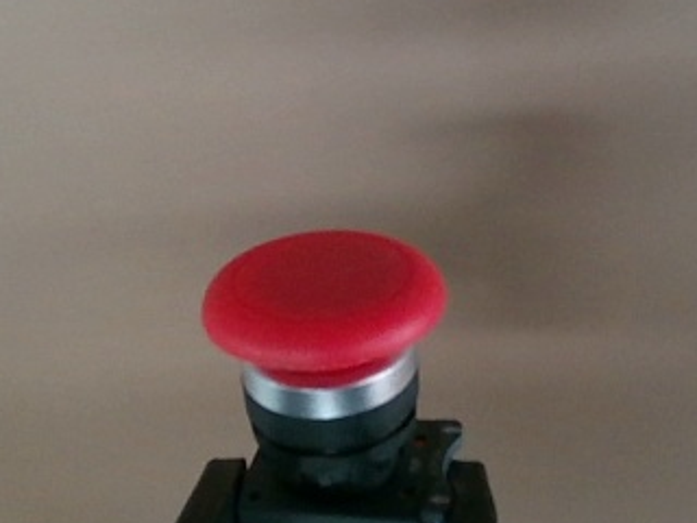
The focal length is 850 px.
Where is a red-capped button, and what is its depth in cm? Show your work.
Location: (316, 310)
Edges: (203, 309), (443, 309)
Apparent size = 443 - 203 = 240 px
True size: about 3.8 cm
Depth = focal length * true size / apparent size = 850 * 3.8 / 240 = 13.5 cm
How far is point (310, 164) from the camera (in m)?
0.329
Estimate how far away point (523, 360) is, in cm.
34.2
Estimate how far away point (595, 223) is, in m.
0.320
